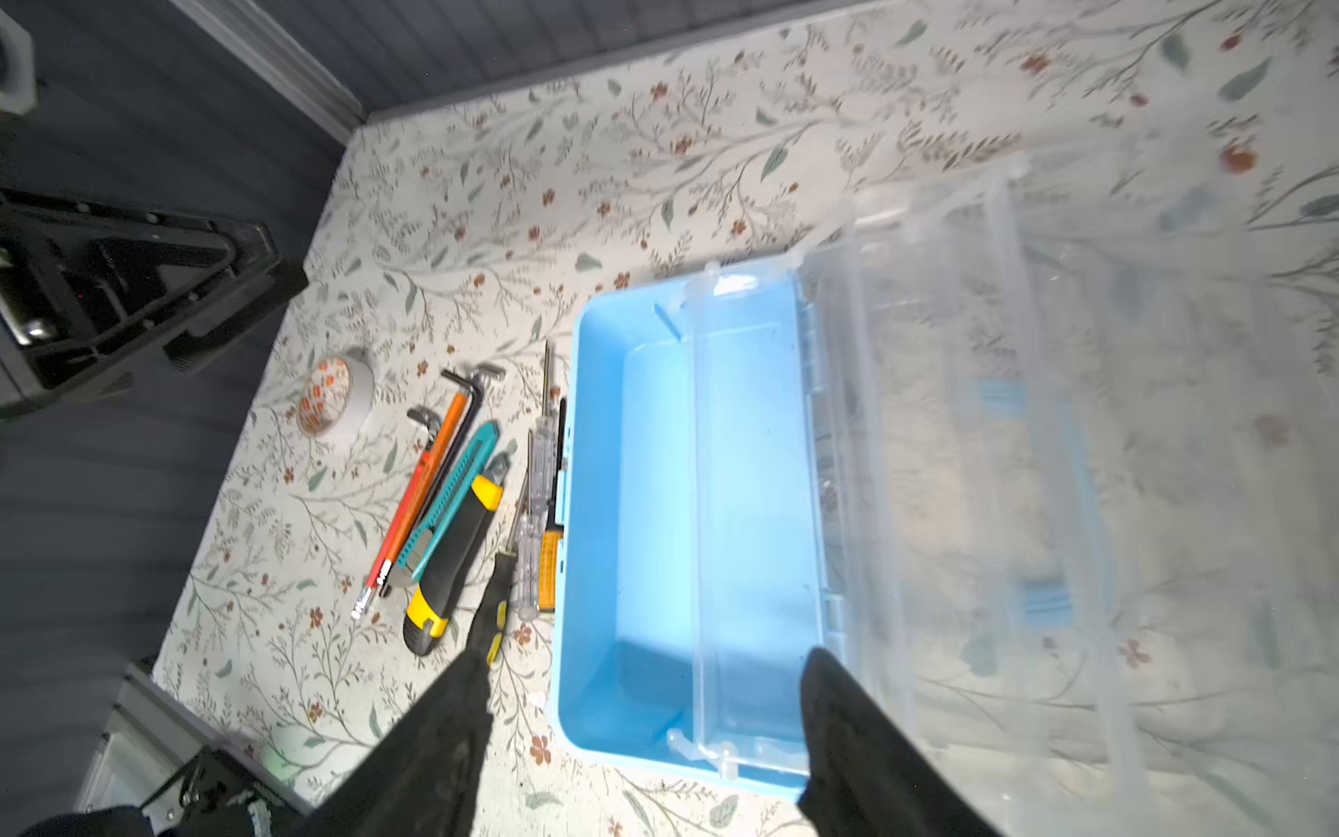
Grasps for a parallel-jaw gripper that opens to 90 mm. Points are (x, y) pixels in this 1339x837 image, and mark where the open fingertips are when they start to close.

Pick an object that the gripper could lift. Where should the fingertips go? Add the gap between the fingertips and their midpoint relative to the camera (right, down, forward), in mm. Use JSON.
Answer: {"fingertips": [[672, 488], [741, 497]], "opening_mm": 52, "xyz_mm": [42, 56, 334]}

